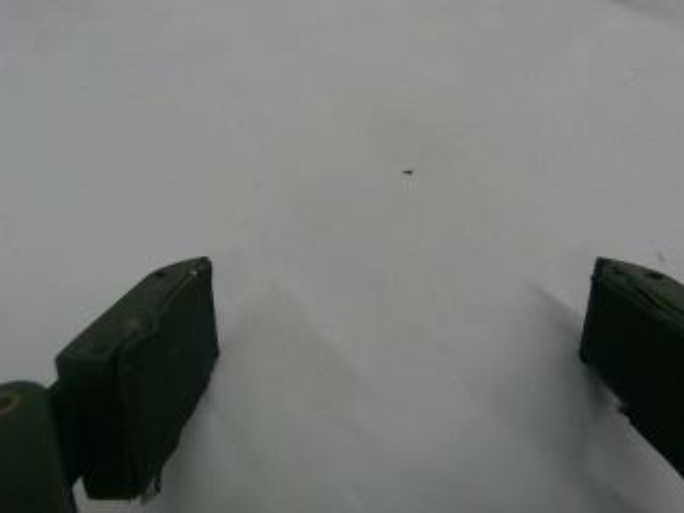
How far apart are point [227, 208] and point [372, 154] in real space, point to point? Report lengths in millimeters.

41 mm

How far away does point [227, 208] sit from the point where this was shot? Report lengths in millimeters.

121 mm

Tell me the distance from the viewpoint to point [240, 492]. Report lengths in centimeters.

8.9 cm

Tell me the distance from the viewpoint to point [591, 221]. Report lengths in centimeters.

11.5 cm

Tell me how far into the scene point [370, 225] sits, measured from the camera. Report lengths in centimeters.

11.7 cm

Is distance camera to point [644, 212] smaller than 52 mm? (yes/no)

No

